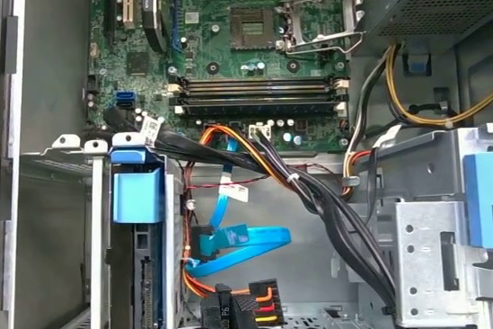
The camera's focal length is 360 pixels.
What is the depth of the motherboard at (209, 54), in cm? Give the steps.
Real span ≈ 24.1 cm
Endpoints: (89, 54), (345, 54)
Apparent span = 345 - 89 = 256 px
Distance from the camera = focal length * real span / apparent span = 360 * 24.1 / 256 = 33.9 cm
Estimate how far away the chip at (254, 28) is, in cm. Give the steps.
Real span ≈ 4.1 cm
Endpoints: (230, 28), (273, 28)
Apparent span = 273 - 230 = 43 px
Distance from the camera = focal length * real span / apparent span = 360 * 4.1 / 43 = 34.3 cm
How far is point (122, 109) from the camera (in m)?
0.328
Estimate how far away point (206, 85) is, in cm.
32.7
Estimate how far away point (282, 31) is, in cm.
33.6
